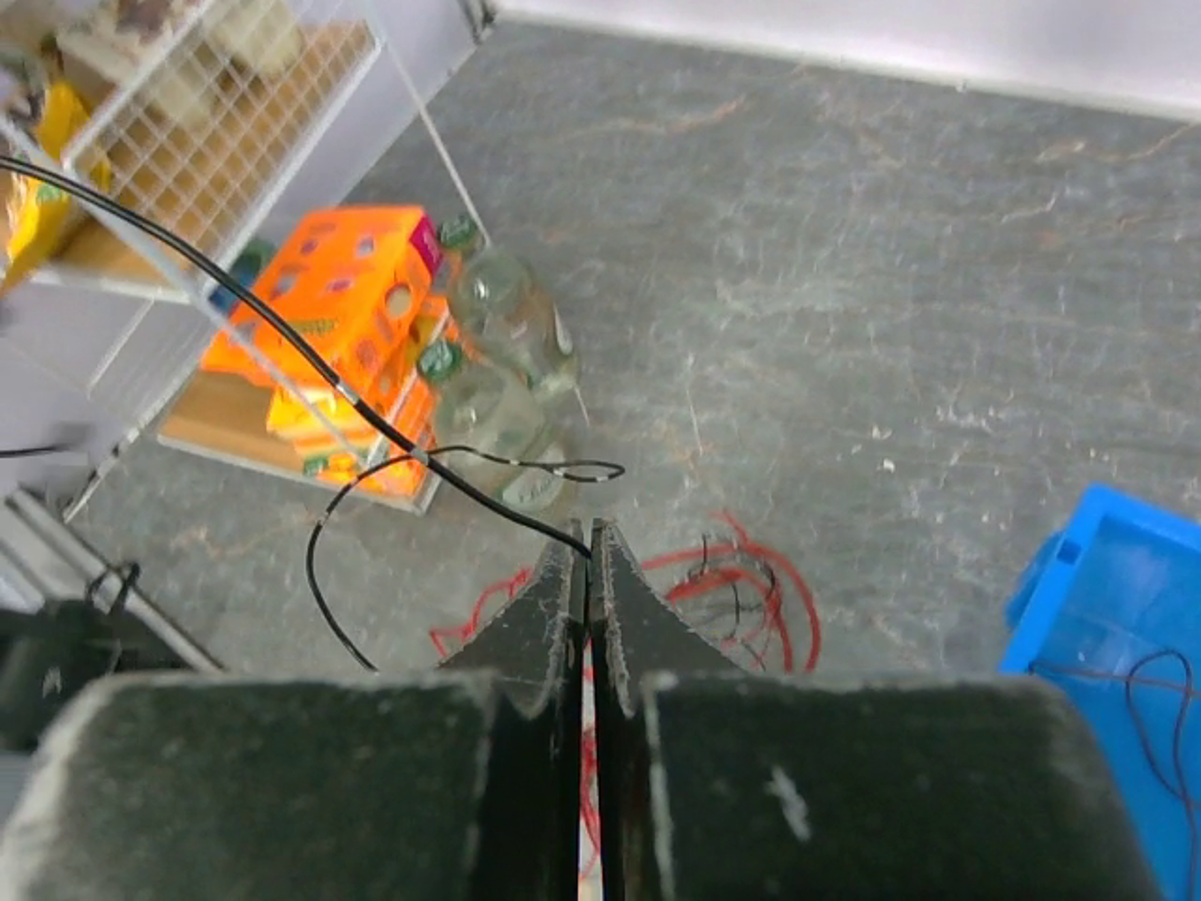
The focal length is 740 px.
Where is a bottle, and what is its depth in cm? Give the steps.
Position in the image: (501, 308)
Opposite edges: (465, 336), (541, 285)
Span in pixels = √((541 − 465)² + (336 − 285)²) = 92 px
Physical span ≈ 6.0 cm
Distance from the camera = focal length × physical span ÷ span in pixels = 740 × 6.0 ÷ 92 = 48.3 cm
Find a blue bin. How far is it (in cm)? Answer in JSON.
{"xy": [1108, 595], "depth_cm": 36.7}
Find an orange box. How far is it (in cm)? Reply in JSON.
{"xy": [348, 280], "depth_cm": 47.5}
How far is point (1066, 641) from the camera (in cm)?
39.5
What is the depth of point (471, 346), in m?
0.49
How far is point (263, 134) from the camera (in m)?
0.39
